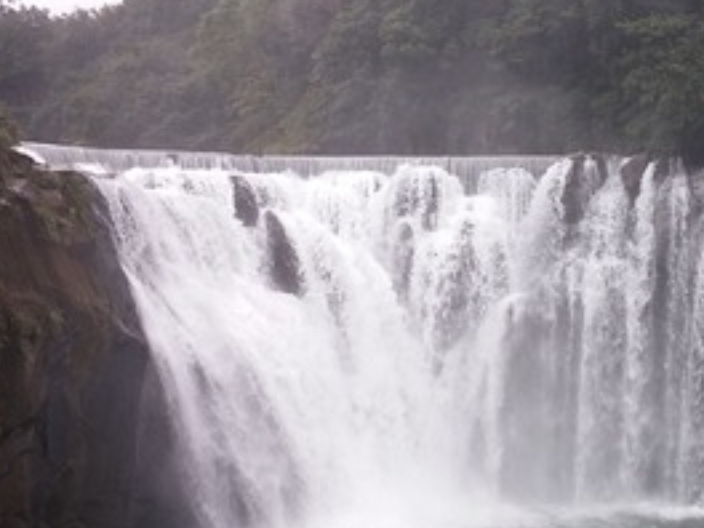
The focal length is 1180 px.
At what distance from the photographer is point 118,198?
21988 millimetres

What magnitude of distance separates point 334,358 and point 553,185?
6068 millimetres

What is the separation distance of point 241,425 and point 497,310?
6.36 meters

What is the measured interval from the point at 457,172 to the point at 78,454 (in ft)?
36.6

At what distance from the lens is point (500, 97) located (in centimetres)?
3411

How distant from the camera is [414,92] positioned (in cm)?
3672

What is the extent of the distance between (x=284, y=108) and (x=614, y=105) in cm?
1605

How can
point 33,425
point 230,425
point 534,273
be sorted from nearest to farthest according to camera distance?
point 33,425 < point 230,425 < point 534,273

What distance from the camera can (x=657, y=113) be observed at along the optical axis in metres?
25.4

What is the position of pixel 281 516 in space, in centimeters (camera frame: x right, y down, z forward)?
(-125, 454, 2146)

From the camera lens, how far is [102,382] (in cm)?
1922

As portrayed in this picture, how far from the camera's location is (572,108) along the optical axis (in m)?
31.9

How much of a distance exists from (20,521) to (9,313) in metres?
3.02

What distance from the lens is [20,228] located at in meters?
18.5

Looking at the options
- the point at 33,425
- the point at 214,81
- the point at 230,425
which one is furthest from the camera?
the point at 214,81

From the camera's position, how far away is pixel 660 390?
24482 mm

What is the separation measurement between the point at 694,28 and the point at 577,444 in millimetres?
10365

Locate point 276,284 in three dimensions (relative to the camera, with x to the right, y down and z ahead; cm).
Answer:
(-148, 41, 2414)

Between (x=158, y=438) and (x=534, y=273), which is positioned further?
(x=534, y=273)

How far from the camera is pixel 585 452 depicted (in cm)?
2442

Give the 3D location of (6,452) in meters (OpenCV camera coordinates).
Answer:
(-4.72, 2.62, 17.10)

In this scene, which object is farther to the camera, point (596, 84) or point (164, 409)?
point (596, 84)

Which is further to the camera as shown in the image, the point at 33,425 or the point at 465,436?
the point at 465,436
